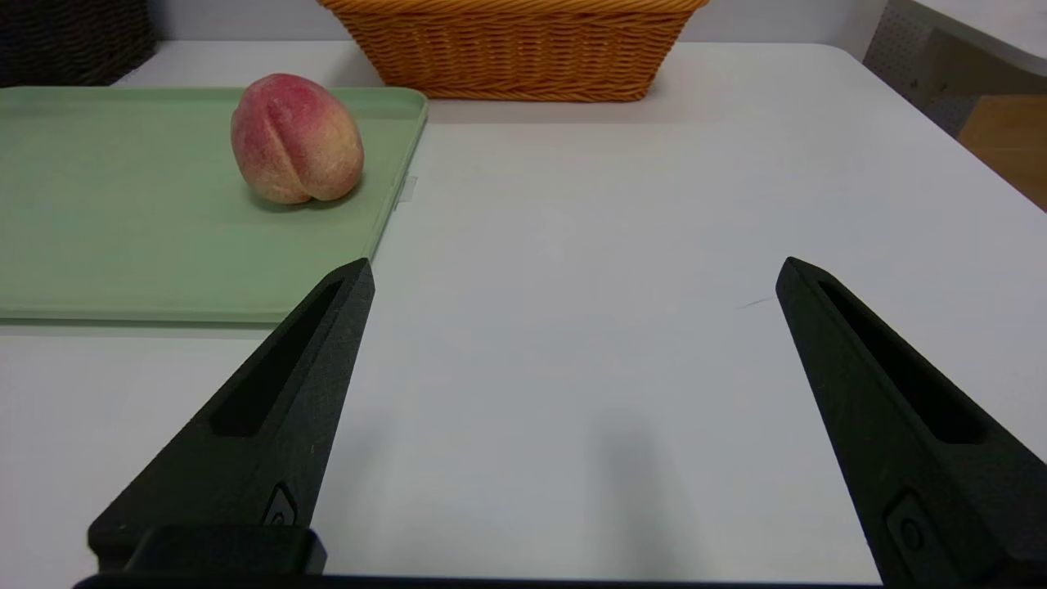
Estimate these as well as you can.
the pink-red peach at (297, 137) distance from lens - 28.8 cm
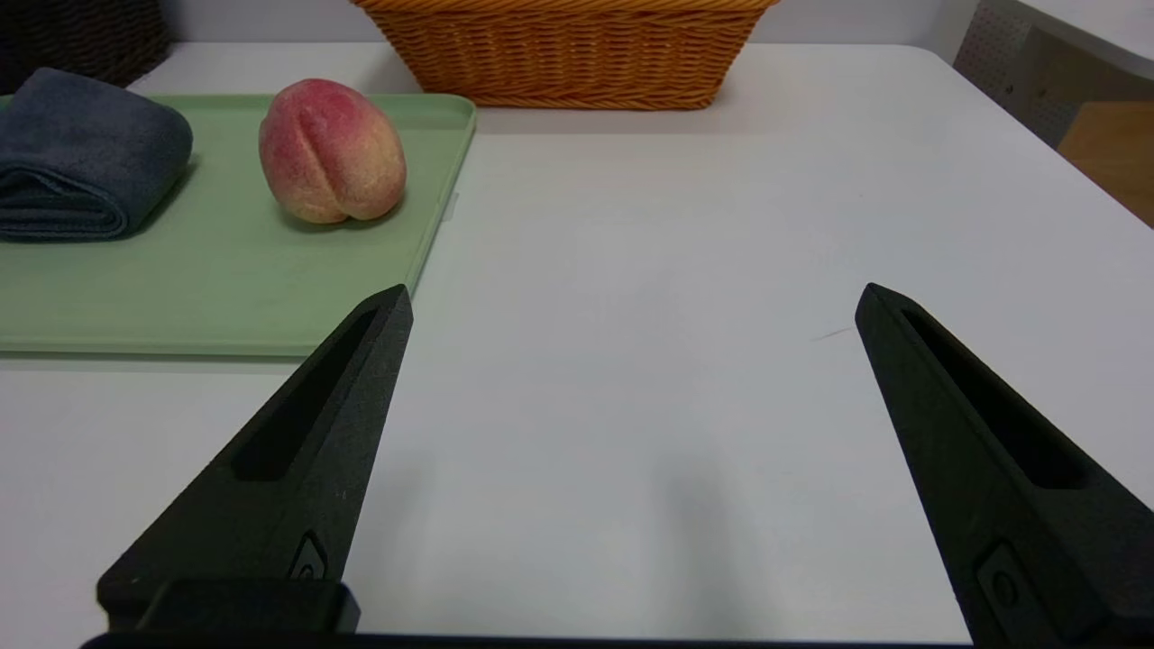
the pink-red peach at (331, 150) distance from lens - 28.7 cm
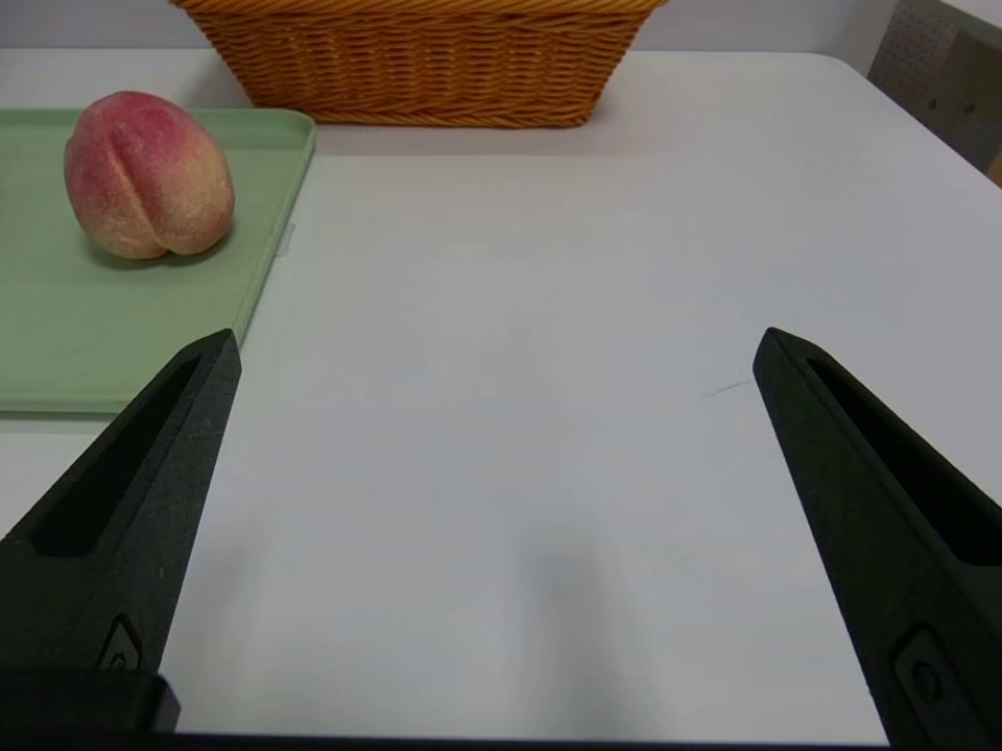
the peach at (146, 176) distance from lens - 28.7 cm
